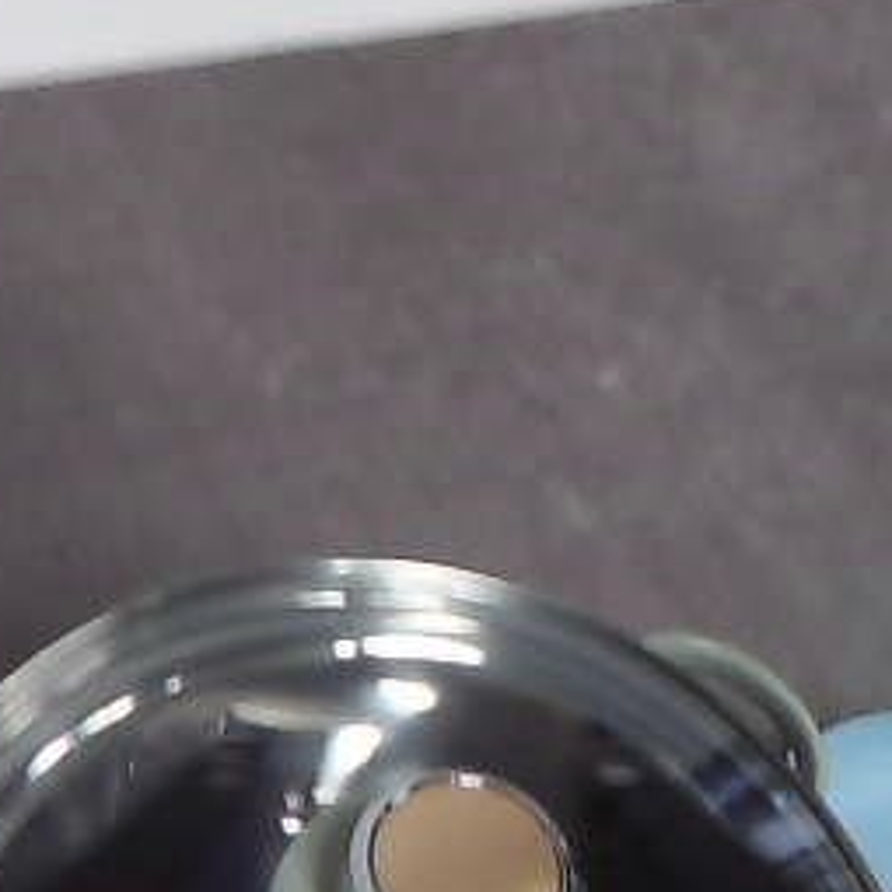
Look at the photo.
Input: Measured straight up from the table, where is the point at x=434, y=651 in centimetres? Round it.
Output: Its height is 12 cm.
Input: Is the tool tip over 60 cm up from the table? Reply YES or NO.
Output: NO.
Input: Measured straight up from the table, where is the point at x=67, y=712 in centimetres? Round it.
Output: Its height is 13 cm.
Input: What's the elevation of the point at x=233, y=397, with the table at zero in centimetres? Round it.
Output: It's 0 cm up.
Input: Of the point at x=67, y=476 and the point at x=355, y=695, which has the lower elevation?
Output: It's the point at x=67, y=476.
